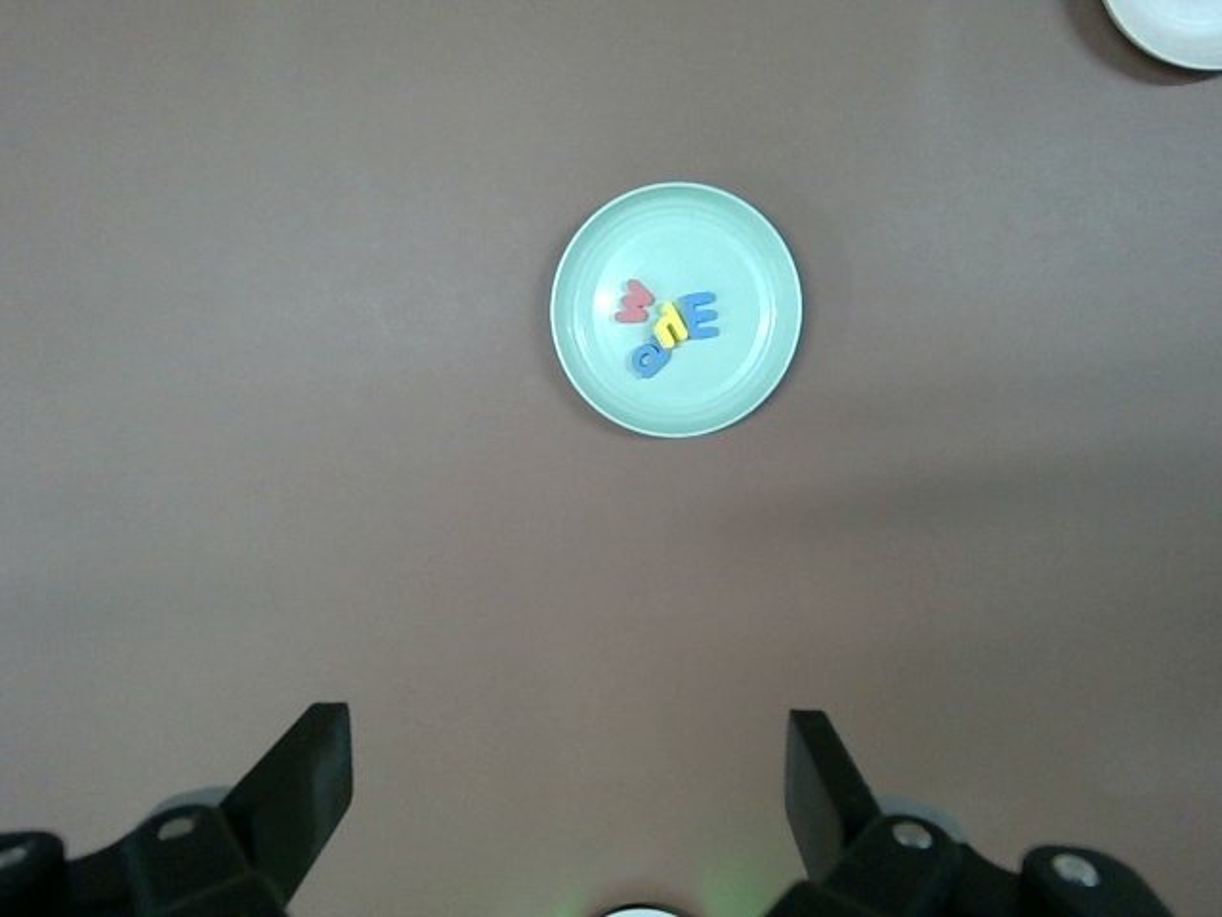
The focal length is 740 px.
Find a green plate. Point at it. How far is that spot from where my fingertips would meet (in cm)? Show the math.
Where the fingertips would meet: at (570, 746), depth ~ 16.4 cm
Green plate: at (676, 243), depth ~ 59.9 cm
Ahead = object depth - fingertip depth = 59.9 - 16.4 = 43.5 cm
Right of the fingertips ~ 5.9 cm
Down from the fingertips ~ -24.3 cm
Distance = sqrt(ahead**2 + right**2 + down**2) = sqrt(43.5**2 + 5.9**2 + (-24.3)**2) = 50.2 cm
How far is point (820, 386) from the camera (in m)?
0.622
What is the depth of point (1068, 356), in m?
0.612
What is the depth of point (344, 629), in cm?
67.1
